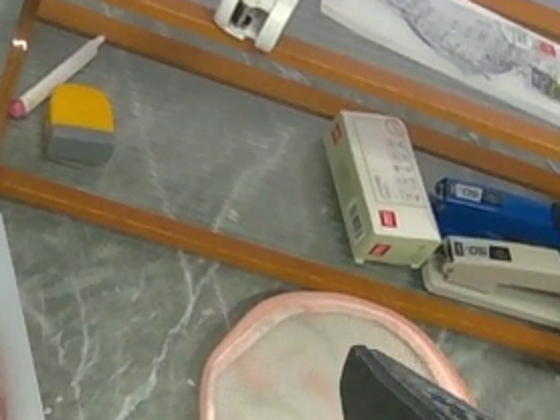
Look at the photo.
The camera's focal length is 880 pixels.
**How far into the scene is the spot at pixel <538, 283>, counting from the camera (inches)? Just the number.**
25.4

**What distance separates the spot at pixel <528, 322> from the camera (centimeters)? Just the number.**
66.6

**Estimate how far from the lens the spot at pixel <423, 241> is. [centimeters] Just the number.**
62.3

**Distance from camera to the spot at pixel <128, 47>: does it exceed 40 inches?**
No

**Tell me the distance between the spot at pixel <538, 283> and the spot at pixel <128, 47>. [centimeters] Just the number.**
34.2

